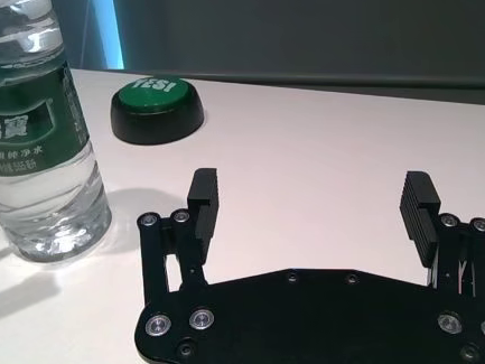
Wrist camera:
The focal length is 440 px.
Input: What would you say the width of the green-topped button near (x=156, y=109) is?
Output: Around 0.081 metres
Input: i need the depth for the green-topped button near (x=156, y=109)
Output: Around 0.386 metres
